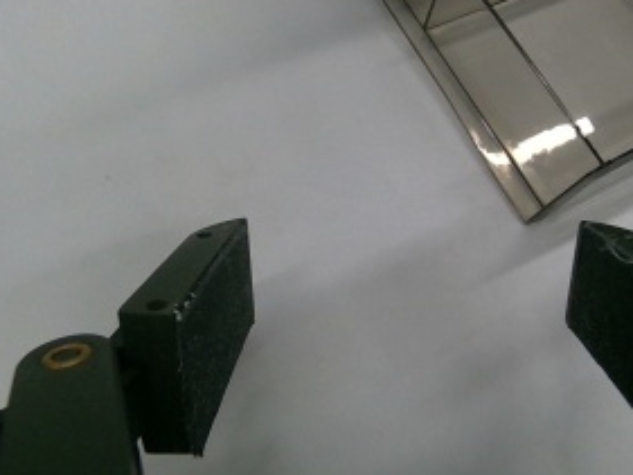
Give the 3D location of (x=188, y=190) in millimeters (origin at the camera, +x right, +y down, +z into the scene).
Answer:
(-33, -12, 130)

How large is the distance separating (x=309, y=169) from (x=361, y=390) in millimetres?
59

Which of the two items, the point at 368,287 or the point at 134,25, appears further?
the point at 134,25

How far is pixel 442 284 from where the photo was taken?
12.1 centimetres

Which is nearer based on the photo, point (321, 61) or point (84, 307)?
point (84, 307)

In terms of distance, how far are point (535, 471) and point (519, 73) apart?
0.11 m

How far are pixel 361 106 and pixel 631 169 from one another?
0.08 metres

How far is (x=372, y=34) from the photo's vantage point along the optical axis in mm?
150

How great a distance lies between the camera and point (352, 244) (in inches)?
4.93

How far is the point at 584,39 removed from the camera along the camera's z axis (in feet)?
0.49

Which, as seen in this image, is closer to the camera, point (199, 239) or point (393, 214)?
point (199, 239)

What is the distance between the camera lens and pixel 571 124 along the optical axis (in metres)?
0.14

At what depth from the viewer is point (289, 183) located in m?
0.13

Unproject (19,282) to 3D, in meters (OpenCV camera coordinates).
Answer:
(-0.070, 0.011, 0.122)

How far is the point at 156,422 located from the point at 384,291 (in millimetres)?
65

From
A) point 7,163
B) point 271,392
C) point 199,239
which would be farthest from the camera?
point 7,163

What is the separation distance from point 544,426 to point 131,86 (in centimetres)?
14.0

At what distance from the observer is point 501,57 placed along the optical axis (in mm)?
143

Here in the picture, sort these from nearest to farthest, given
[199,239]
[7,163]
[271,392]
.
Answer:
[199,239] < [271,392] < [7,163]

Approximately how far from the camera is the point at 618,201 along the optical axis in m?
0.13

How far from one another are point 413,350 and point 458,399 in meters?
0.01

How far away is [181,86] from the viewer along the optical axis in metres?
0.14

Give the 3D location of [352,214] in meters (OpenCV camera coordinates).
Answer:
(0.010, -0.006, 0.128)
